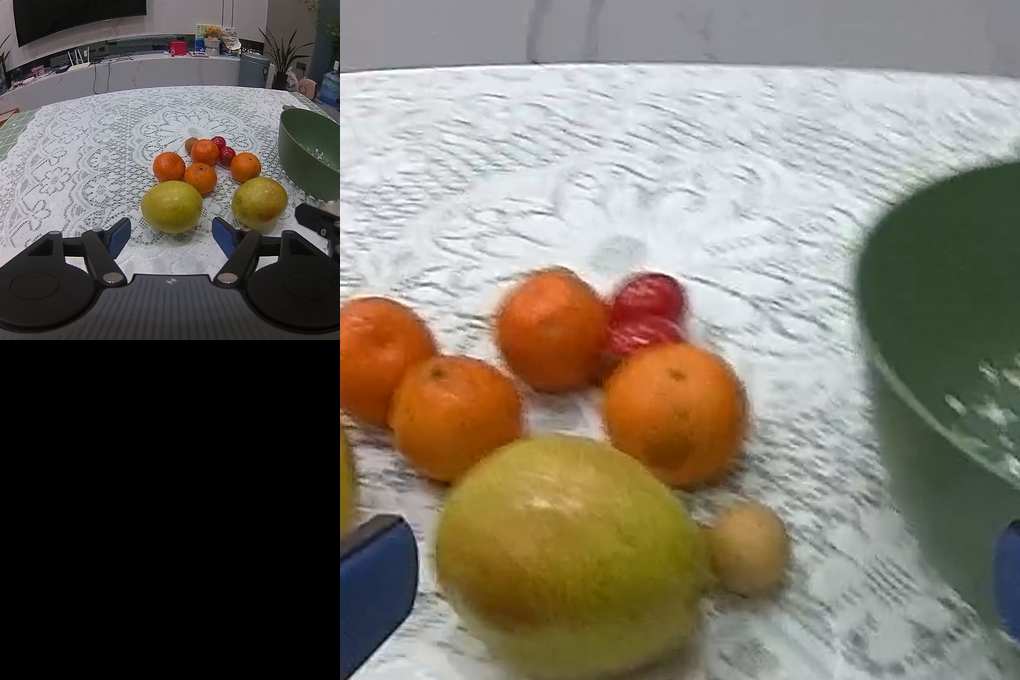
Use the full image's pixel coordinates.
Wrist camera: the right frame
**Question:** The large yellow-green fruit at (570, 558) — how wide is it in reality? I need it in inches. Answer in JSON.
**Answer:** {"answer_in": 2.7}

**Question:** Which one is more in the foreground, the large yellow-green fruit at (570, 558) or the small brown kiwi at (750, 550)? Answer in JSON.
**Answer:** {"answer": "large yellow-green fruit"}

